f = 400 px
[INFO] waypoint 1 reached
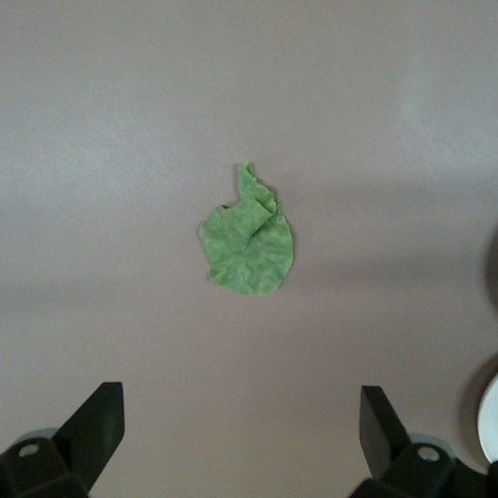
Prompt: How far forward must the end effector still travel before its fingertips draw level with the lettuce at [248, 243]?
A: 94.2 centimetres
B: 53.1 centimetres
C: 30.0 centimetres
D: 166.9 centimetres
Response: C

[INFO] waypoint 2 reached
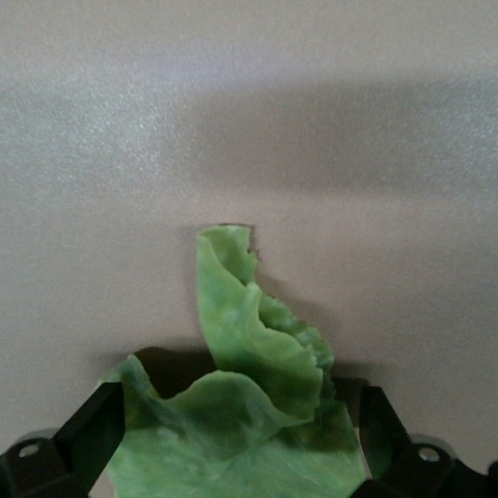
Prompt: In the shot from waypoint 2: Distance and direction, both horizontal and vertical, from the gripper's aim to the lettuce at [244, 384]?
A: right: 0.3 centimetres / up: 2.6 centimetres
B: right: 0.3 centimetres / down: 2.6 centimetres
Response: A

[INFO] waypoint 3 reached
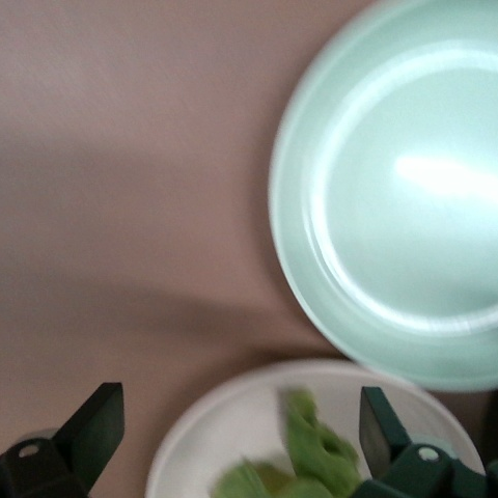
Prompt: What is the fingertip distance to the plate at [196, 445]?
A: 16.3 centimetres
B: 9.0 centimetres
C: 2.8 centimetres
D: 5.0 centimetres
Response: B

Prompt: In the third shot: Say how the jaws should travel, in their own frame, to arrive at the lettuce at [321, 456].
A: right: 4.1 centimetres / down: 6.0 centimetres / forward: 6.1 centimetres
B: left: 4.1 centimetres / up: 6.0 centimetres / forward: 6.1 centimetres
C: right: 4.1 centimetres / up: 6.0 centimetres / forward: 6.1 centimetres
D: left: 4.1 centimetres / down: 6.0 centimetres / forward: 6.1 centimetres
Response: A

